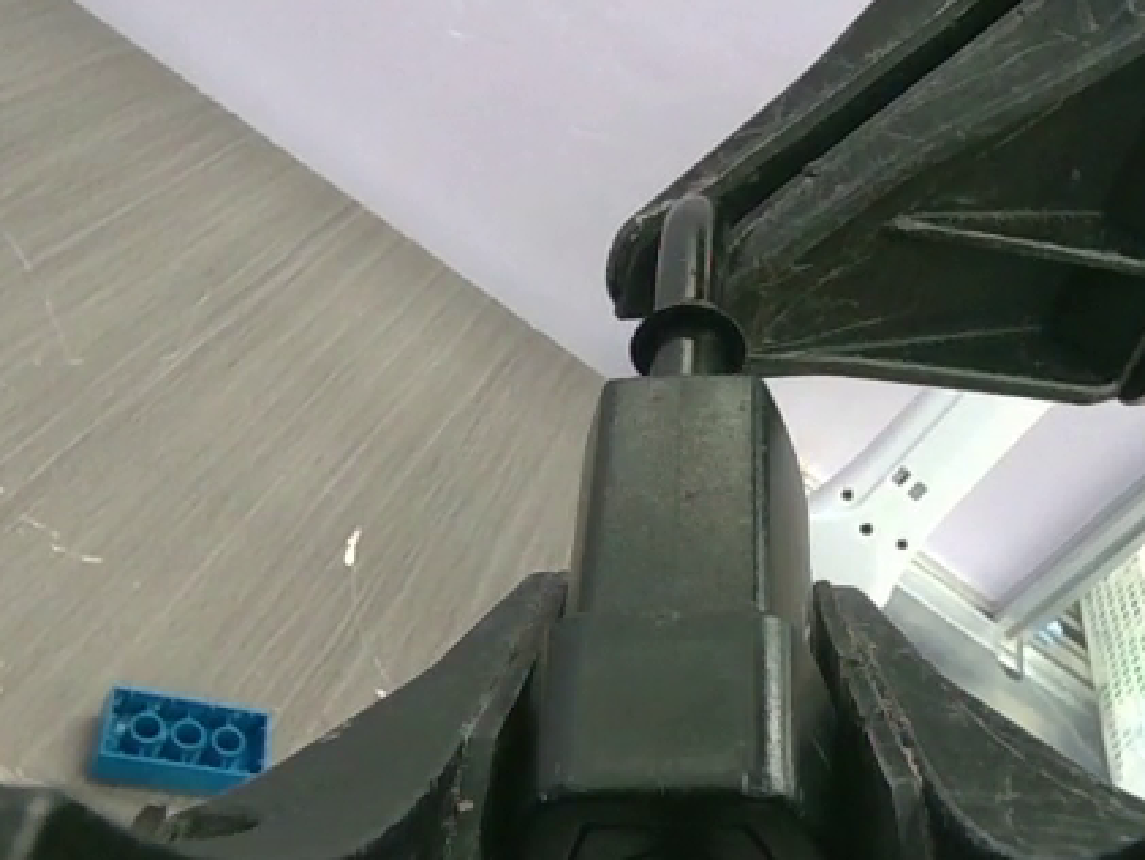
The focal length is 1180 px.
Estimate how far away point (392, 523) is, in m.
0.650
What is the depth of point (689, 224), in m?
0.158
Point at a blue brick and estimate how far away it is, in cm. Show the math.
Location: (183, 744)
Opposite edges: (173, 790), (189, 696)
Span in the image = √((189 − 173)² + (790 − 696)²) = 95 px
Physical span ≈ 3.8 cm
Distance = focal length × physical span / span in the image = 1180 × 3.8 / 95 = 47.2 cm
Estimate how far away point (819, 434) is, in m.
0.898
